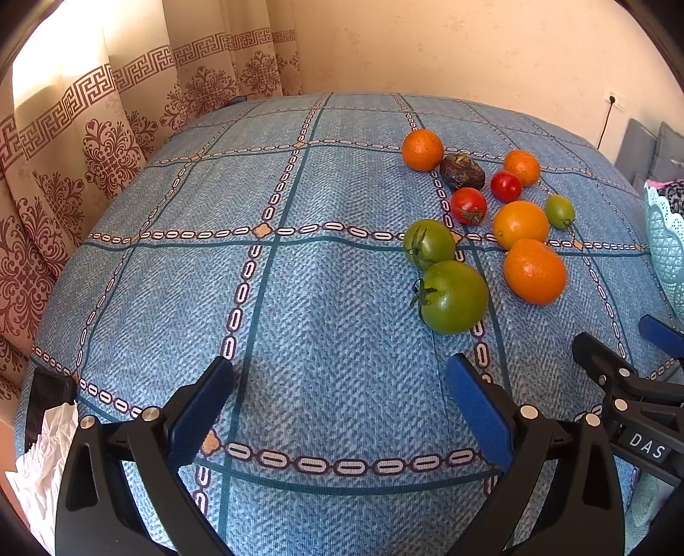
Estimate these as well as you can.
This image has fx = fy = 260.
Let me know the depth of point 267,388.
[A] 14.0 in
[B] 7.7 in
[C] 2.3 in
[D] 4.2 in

[D] 4.2 in

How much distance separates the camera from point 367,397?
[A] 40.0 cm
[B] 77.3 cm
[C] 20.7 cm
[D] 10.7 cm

[D] 10.7 cm

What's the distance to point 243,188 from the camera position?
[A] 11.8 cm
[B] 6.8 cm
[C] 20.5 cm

[C] 20.5 cm

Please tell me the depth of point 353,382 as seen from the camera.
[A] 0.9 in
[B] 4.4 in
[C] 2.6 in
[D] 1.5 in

[B] 4.4 in

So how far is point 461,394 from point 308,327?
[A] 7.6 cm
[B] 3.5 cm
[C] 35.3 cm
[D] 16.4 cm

[A] 7.6 cm

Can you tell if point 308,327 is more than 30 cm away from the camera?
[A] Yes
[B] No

[B] No

